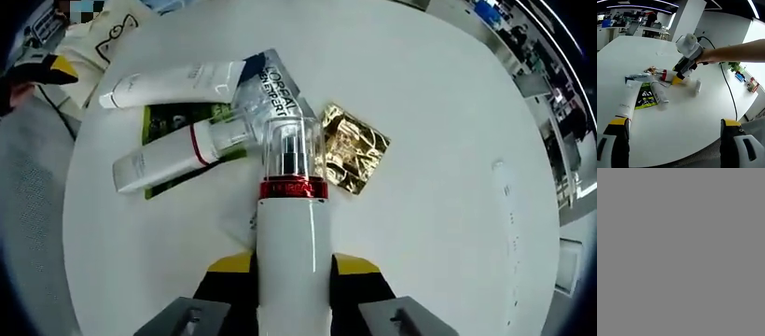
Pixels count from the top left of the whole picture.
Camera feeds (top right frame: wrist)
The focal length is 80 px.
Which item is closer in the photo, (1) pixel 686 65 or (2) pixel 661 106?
(2) pixel 661 106

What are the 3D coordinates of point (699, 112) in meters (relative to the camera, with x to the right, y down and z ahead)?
(0.071, 0.104, 0.283)

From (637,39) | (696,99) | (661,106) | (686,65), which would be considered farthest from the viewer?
(637,39)

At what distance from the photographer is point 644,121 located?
18.5cm

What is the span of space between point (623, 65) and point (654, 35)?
3162mm

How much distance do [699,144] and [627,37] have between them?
1.09 m

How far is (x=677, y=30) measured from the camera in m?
2.44

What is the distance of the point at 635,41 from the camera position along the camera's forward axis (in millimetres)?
628

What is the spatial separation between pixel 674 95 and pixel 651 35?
339.1cm

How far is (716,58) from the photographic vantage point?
0.837ft

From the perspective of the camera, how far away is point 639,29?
1647 mm

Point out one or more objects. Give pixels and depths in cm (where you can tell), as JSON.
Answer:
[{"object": "black cable", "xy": [728, 87]}, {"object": "large white tube", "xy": [629, 99], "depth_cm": 18.6}, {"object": "small white tube", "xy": [697, 86], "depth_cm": 35.4}, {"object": "white bottle", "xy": [664, 74], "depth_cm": 32.0}, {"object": "gold packet", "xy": [651, 70], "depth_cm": 36.3}, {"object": "silver-blue sachet", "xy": [638, 77], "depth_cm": 29.3}]

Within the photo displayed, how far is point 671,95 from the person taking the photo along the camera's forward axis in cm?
29.5

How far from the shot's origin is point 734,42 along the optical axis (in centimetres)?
201.8

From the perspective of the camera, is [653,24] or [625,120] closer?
[625,120]

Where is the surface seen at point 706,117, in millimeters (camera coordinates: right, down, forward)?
(96, 123, 275)

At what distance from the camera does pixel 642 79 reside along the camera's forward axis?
29.2 cm

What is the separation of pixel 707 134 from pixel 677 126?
10.6 centimetres
